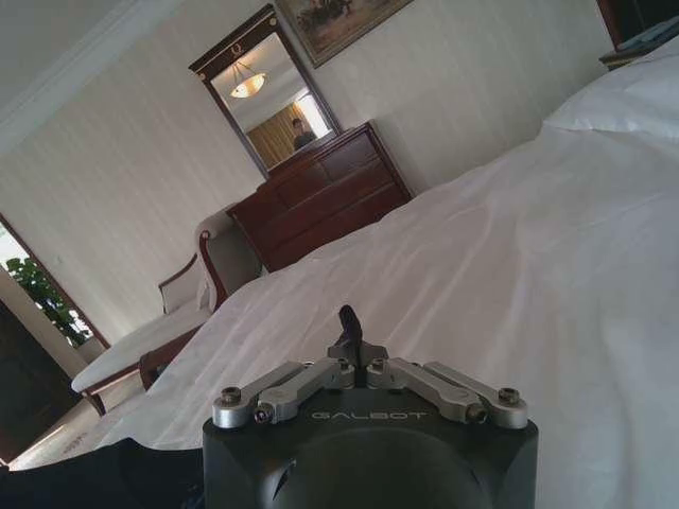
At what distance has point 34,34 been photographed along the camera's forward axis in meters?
2.75

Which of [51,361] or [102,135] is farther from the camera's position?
[51,361]

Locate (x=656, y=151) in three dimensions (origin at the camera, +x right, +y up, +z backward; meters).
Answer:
(0.470, 0.157, -0.602)

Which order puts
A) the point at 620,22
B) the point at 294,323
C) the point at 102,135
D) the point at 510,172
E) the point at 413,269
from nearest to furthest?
the point at 413,269 → the point at 294,323 → the point at 510,172 → the point at 620,22 → the point at 102,135

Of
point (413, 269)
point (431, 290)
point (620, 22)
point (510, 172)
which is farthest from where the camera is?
point (620, 22)

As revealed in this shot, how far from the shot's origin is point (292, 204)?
2.85m

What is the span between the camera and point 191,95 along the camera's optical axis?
315.1cm

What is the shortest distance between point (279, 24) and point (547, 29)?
1792mm

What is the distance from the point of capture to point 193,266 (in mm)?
3529

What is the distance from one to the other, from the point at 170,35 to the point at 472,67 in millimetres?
2185

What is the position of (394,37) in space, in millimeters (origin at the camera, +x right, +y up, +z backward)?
(409, 1516, -2837)

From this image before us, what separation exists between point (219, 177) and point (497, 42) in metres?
2.25

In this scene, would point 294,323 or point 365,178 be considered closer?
point 294,323

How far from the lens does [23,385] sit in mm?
4019

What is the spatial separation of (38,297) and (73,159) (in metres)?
1.89

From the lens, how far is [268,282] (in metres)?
1.28

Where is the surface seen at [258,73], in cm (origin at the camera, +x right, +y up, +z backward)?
(-55.3, 133.8, -300.0)

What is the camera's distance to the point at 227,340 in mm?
984

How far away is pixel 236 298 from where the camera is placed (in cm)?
130.5

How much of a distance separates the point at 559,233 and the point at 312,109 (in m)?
2.75

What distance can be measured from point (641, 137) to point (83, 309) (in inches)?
175.88

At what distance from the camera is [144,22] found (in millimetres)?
3010
